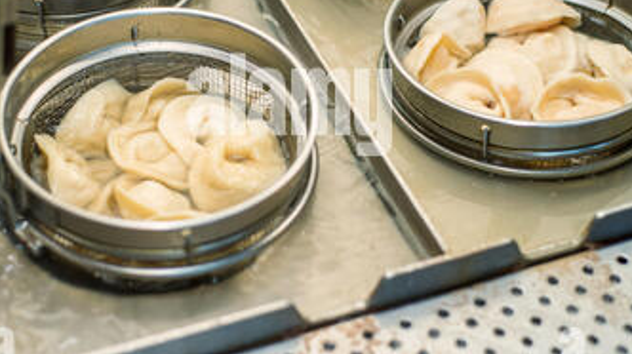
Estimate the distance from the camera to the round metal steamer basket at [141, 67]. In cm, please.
The camera is 69.5 cm from the round metal steamer basket at [141, 67].
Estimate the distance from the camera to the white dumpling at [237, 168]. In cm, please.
The camera is 64.7 cm from the white dumpling at [237, 168].
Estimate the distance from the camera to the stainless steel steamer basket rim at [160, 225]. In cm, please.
The camera is 58.6 cm from the stainless steel steamer basket rim at [160, 225].
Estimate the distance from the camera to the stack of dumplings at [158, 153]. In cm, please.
The camera is 66.7 cm from the stack of dumplings at [158, 153].
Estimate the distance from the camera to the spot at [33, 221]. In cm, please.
The camera is 62.2 cm from the spot at [33, 221].
